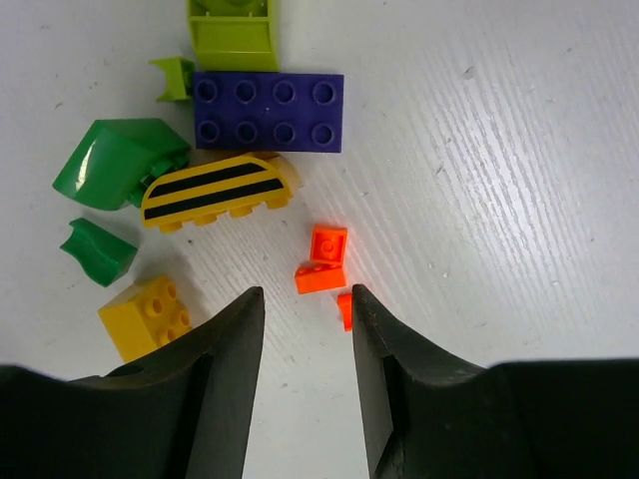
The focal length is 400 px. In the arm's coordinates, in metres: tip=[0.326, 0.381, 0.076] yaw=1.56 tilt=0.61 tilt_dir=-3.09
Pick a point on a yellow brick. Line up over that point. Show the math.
Yellow brick: pixel (147, 314)
Going straight down, the gripper lands at: (314, 262)
Offset right in the image ≈ -0.075 m
Offset up in the image ≈ -0.019 m
Image right, in the arm's axes = (cos(yaw), sin(yaw)) = (cos(1.56), sin(1.56)) = (0.011, 1.000)
Image up, in the arm's axes = (-sin(yaw), cos(yaw)) = (-1.000, 0.011)
Move = offset right × image right + offset up × image up = -0.075 × (0.011, 1.000) + (-0.019) × (-1.000, 0.011) = (0.018, -0.075) m
Target = tip + move = (0.326, 0.381) + (0.018, -0.075) = (0.344, 0.306) m
Distance to move = √(0.018² + (-0.075)²) = 0.077 m
Already lined up (within 0.02 m)? 0.077 ≥ 0.02, so no
